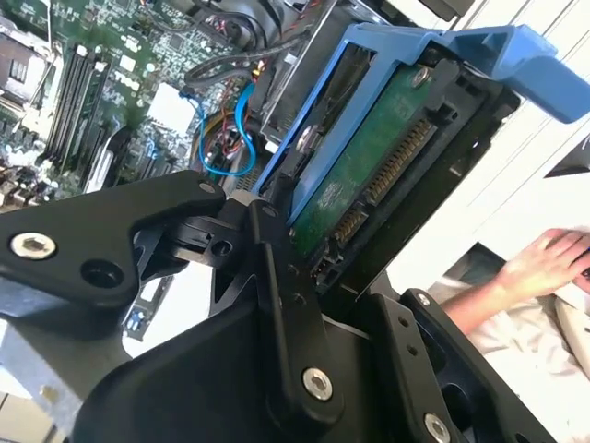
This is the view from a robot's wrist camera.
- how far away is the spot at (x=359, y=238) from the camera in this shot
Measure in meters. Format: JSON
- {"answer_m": 0.107}
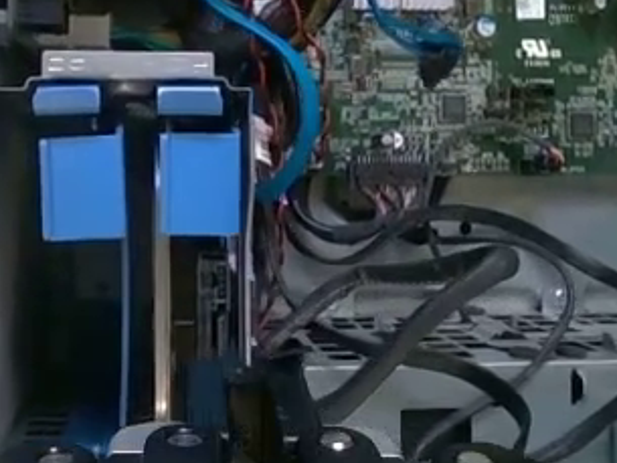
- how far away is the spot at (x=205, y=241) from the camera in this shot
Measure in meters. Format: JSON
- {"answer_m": 0.209}
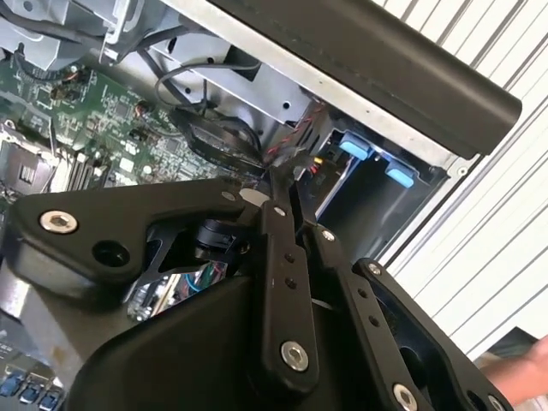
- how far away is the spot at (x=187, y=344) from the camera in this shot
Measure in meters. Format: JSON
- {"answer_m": 0.066}
